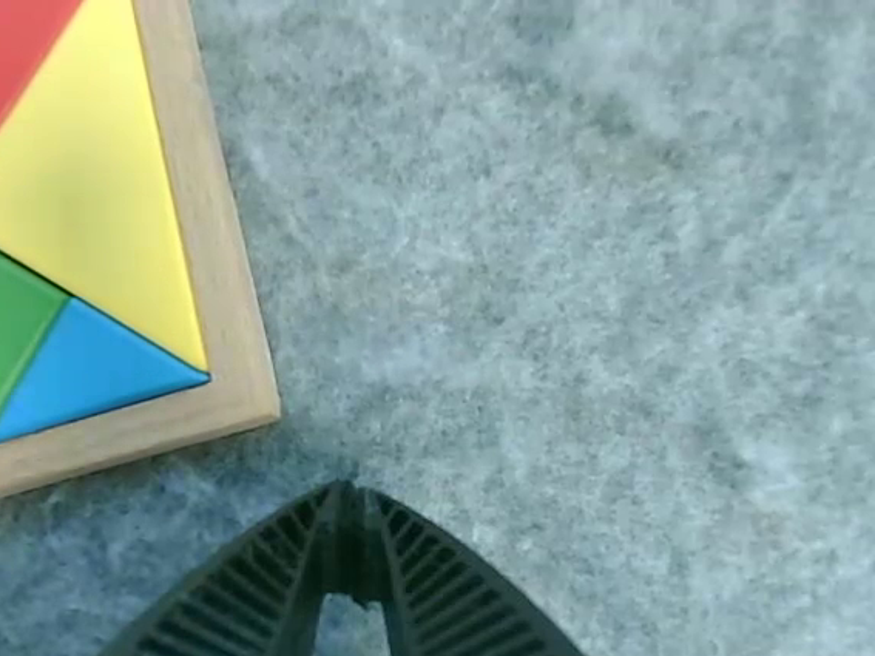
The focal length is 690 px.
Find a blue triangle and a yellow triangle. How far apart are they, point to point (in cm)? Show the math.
Blue triangle: pixel (91, 366), depth ~ 13.6 cm
Yellow triangle: pixel (67, 192), depth ~ 14.1 cm
Offset in the image plane ~ 3.6 cm
Depth offset = 14.1 - 13.6 = 0.5 cm
Distance = sqrt(offset in the image plane**2 + depth offset**2) = sqrt(3.6**2 + 0.5**2) = 3.6 cm
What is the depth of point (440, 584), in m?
0.099
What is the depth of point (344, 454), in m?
0.136
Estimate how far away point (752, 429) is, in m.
0.126
